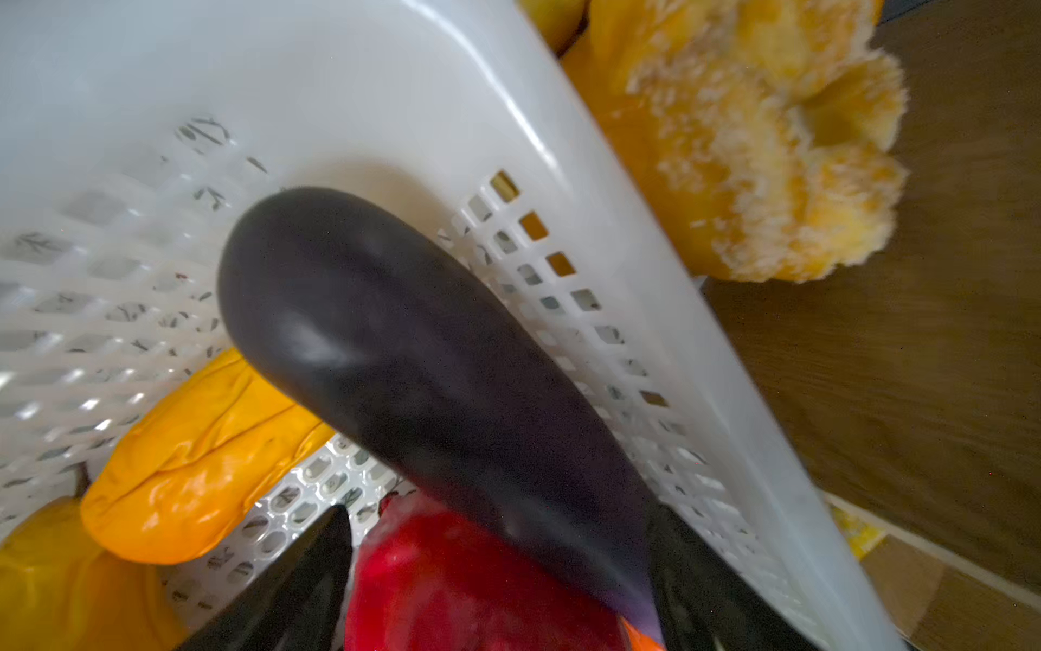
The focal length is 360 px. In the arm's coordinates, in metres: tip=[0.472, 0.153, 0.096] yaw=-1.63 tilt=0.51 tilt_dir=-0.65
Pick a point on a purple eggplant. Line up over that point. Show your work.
Purple eggplant: pixel (429, 367)
Spot straight below the gripper: (497, 525)
Gap right in the image ≈ -0.017 m
Gap up in the image ≈ 0.041 m
Image right, in the arm's axes = (cos(yaw), sin(yaw)) = (cos(-1.63), sin(-1.63)) = (-0.059, -0.998)
Image up, in the arm's axes = (-sin(yaw), cos(yaw)) = (0.998, -0.059)
Move = gap right · image right + gap up · image up = -0.017 · (-0.059, -0.998) + 0.041 · (0.998, -0.059) = (0.042, 0.015) m
New position = tip + move = (0.472, 0.153) + (0.042, 0.015) = (0.514, 0.168) m
Distance to move = √(0.042² + 0.015²) = 0.045 m
Lined up already (within 0.02 m)? 0.045 ≥ 0.02, so no
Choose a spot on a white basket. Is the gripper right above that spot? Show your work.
White basket: pixel (394, 85)
Spot straight below the gripper: (497, 525)
Gap right in the image ≈ -0.024 m
Gap up in the image ≈ 0.098 m
Image right, in the arm's axes = (cos(yaw), sin(yaw)) = (cos(-1.63), sin(-1.63)) = (-0.059, -0.998)
Image up, in the arm's axes = (-sin(yaw), cos(yaw)) = (0.998, -0.059)
Move = gap right · image right + gap up · image up = -0.024 · (-0.059, -0.998) + 0.098 · (0.998, -0.059) = (0.099, 0.018) m
New position = tip + move = (0.472, 0.153) + (0.099, 0.018) = (0.571, 0.171) m
Distance to move = √(0.099² + 0.018²) = 0.101 m
Lined up (within 0.02 m)? 0.101 ≥ 0.02, so no
